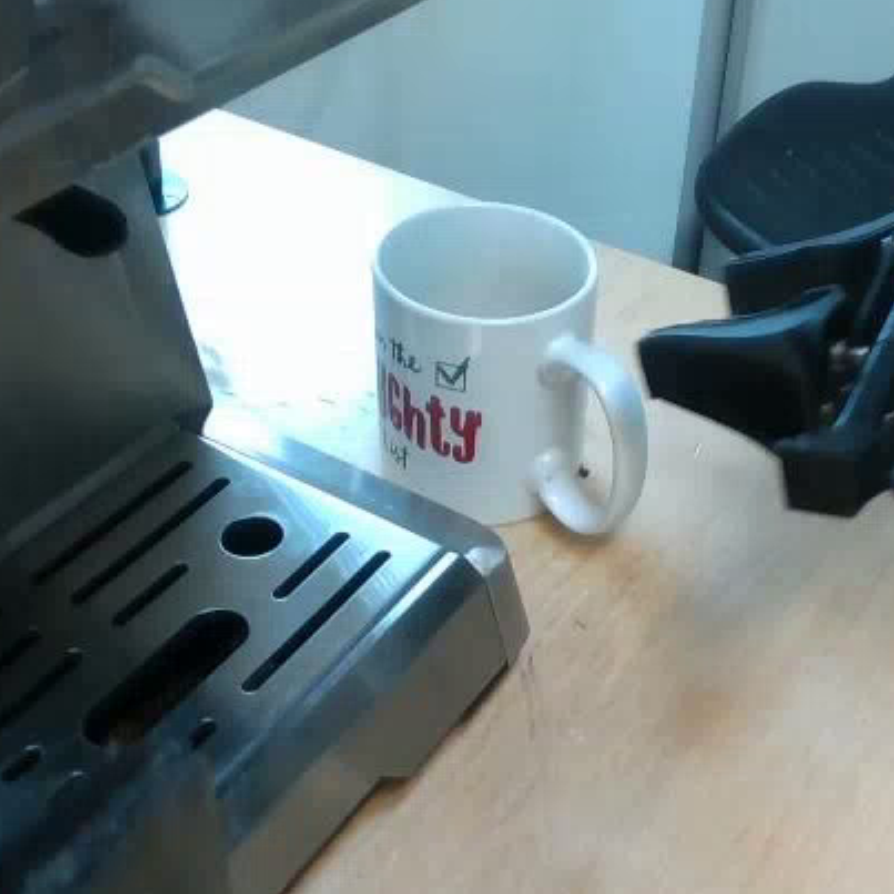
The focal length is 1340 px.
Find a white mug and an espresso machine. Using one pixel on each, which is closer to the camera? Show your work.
White mug: at (484, 287), depth ~ 52.0 cm
Espresso machine: at (158, 631), depth ~ 38.8 cm
Comparison: 38.8 < 52.0
Closer to the camera: espresso machine
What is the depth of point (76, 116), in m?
0.23
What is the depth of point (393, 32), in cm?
144.8
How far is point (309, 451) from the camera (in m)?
0.46
